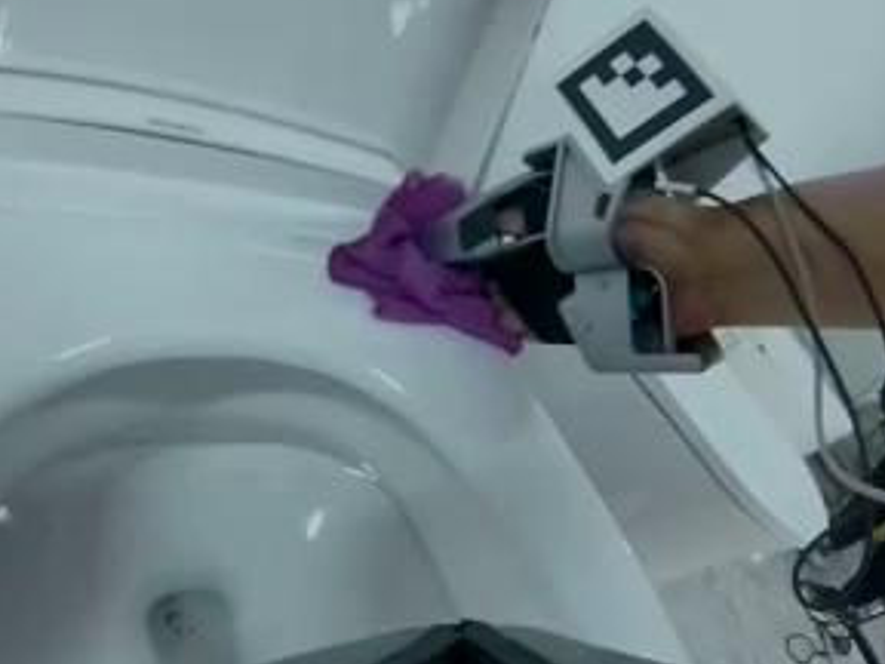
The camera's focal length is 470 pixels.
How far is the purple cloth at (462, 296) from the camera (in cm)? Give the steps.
Real size ≈ 13.0 cm
Edges: (379, 213), (518, 352)
Size in pixels = √((518 − 379)² + (352 − 213)²) = 197 px
Depth = focal length × real size / size in pixels = 470 × 13.0 / 197 = 31.0 cm
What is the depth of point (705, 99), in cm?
16.3
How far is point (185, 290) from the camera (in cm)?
22.0
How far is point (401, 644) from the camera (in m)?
0.095
